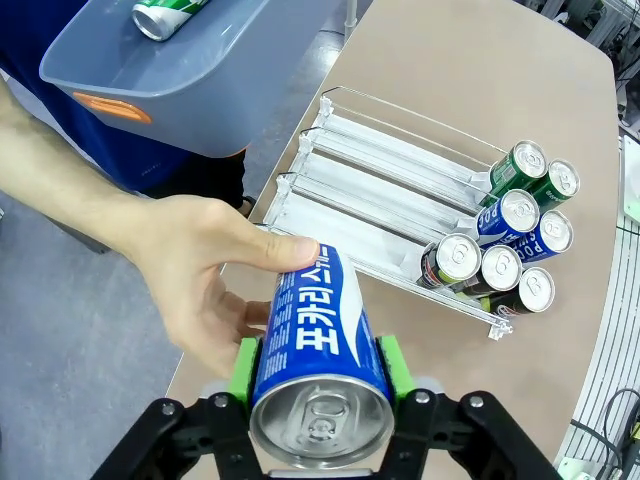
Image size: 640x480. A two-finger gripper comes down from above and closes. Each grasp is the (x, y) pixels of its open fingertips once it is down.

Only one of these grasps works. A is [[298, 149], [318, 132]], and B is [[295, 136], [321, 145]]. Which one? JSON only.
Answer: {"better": "B", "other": "too_narrow"}

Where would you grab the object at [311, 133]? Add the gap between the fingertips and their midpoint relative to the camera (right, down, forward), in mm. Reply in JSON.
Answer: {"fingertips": [[294, 140], [317, 150]], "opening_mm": 40, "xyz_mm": [-23, -145, 527]}

